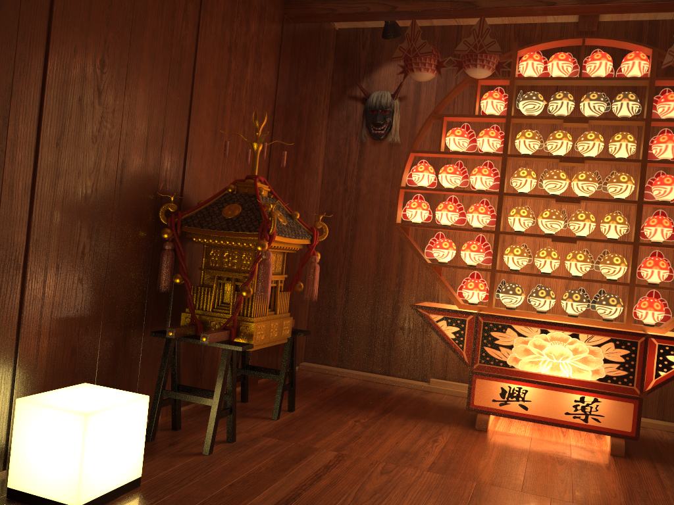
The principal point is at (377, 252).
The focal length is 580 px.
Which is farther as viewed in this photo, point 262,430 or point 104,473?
point 262,430

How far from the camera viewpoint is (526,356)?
123 inches

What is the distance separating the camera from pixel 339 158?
4.29 meters

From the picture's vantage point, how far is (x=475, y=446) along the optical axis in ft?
9.30

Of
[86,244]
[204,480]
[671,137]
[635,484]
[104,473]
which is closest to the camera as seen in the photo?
[104,473]

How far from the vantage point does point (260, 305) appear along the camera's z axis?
2.45 m

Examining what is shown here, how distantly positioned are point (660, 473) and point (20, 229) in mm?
2859

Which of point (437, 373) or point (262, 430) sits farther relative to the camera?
point (437, 373)

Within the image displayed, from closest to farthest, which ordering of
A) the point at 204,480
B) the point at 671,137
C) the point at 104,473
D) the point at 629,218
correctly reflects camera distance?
1. the point at 104,473
2. the point at 204,480
3. the point at 671,137
4. the point at 629,218

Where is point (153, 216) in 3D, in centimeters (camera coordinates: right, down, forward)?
(-101, -16, 261)

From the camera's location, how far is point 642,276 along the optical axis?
10.5ft

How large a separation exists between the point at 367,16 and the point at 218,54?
3.21 feet

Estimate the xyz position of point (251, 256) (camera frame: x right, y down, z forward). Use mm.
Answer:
(-574, 16, 2635)

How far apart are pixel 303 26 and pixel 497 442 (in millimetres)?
2812

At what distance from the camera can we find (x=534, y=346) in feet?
10.2

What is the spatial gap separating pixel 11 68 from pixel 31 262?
0.65 metres

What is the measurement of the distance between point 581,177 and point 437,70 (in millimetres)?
987

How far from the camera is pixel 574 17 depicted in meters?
3.75

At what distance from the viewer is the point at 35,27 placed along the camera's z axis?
1.96m

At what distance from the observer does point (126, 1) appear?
7.67 ft

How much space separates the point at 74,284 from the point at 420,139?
6.87 ft

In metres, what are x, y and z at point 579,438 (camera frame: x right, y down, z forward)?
(1.09, 1.01, 3.15)

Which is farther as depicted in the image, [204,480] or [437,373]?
[437,373]
